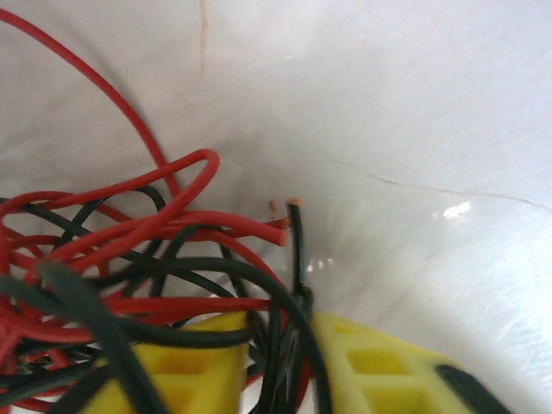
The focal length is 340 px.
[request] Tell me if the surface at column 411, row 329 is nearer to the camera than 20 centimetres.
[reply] Yes.
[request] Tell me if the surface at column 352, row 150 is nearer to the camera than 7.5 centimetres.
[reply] No.
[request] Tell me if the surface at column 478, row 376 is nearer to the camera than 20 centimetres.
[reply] Yes.
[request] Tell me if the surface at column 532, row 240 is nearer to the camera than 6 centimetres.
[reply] No.
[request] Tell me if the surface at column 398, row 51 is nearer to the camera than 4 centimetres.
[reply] No.
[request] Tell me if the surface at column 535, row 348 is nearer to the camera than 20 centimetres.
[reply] Yes.
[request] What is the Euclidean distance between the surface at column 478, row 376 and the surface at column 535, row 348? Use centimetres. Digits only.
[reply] 2.2
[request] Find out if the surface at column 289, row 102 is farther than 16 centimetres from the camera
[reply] No.
